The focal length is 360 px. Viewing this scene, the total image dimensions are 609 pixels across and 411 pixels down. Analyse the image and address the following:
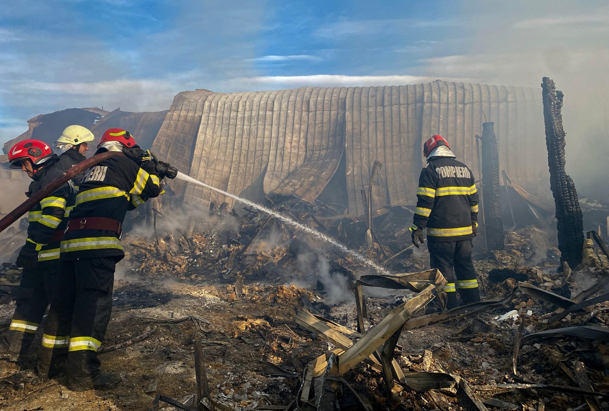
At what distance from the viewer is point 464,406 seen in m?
2.21

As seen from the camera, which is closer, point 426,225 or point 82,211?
point 82,211

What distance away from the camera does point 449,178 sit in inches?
187

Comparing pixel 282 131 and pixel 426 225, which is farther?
pixel 282 131

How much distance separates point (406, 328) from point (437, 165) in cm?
247

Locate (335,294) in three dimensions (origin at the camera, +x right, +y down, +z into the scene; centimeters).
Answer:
(54, 155, 626)

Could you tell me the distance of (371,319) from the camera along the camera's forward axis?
15.3ft

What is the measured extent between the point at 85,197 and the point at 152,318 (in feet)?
6.35

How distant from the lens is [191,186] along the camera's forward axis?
1350cm

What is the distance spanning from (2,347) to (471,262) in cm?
542

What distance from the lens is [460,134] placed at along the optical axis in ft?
39.6

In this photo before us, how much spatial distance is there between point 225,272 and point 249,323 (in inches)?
135

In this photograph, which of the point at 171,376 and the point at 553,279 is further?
the point at 553,279

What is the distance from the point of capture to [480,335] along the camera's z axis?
3672 mm

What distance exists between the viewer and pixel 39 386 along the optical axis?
2.98 meters

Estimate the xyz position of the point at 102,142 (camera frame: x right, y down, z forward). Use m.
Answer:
(-2.07, -0.65, 3.66)

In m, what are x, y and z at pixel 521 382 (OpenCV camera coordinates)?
(1.60, 1.31, 2.63)

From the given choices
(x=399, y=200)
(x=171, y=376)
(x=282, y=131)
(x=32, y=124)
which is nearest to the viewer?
(x=171, y=376)

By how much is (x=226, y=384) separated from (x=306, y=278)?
449 cm

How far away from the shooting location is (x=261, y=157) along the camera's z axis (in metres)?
13.7

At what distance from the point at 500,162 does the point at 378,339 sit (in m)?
11.5

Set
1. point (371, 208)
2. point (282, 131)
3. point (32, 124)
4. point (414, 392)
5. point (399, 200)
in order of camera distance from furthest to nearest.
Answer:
point (32, 124) > point (282, 131) > point (399, 200) > point (371, 208) > point (414, 392)

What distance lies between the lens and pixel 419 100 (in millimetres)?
12680
